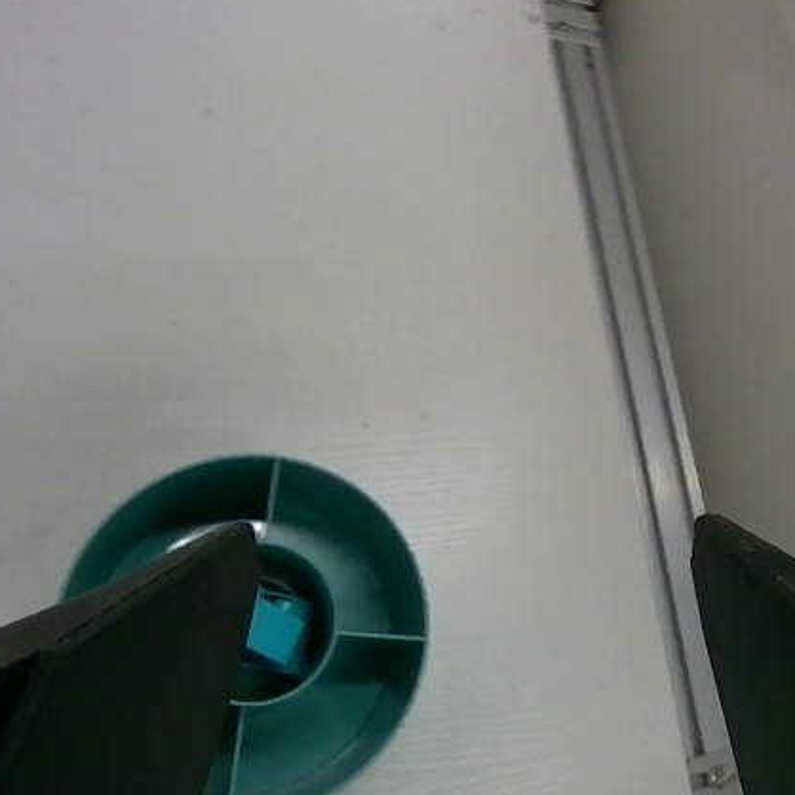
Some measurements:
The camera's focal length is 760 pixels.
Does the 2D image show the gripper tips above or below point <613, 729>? above
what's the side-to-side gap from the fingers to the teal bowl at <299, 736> left by 9 cm
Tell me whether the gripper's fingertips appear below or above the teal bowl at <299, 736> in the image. above
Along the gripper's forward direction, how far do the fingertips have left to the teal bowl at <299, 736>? 4 cm
